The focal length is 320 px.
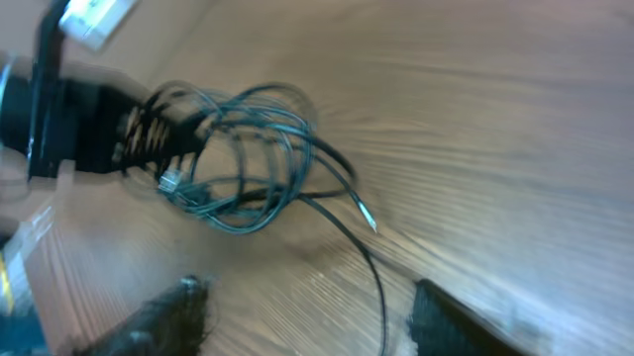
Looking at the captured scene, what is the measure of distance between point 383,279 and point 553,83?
0.265 m

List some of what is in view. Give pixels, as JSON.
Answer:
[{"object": "strand", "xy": [380, 288]}]

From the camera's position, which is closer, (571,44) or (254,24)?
(571,44)

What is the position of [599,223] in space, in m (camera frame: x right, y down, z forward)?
(0.230, 0.039, 0.256)

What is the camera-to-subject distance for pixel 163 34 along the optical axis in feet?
2.710

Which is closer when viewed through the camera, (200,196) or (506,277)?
(200,196)

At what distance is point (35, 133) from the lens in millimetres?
178

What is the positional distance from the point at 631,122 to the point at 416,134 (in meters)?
0.185

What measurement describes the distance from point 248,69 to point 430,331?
2.044 ft

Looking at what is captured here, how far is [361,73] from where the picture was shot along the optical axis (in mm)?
470

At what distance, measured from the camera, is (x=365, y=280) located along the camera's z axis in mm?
328

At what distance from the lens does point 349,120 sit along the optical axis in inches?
17.27

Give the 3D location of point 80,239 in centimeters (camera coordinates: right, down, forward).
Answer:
(-47.3, 12.9, 64.5)

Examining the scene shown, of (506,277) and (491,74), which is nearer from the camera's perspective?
(506,277)

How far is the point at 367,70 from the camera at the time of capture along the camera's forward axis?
18.38 inches

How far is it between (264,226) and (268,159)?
108 mm

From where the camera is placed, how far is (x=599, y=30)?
12.97 inches

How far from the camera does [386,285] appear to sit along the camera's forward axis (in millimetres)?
315
